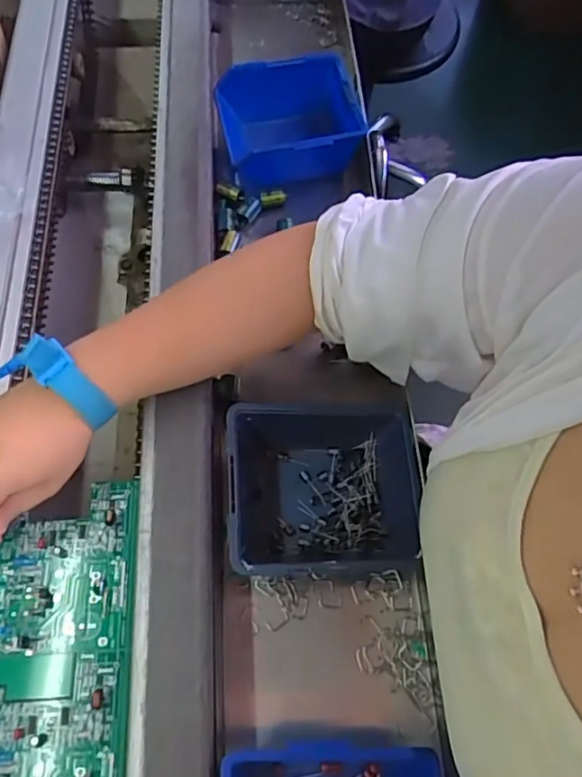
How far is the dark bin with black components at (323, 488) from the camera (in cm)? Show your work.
Edges: (227, 488), (421, 488)
Real size: about 14.3 cm
Size in pixels = 421 - 227 = 194 px
Focal length: about 590 px
Distance = focal length * real size / size in pixels = 590 * 14.3 / 194 = 43.5 cm
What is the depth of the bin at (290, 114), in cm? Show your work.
Edges: (222, 133), (358, 103)
Real size: about 14.0 cm
Size in pixels = sqrt((358 - 222)^2 + (133 - 103)^2) = 139 px
Distance = focal length * real size / size in pixels = 590 * 14.0 / 139 = 59.4 cm
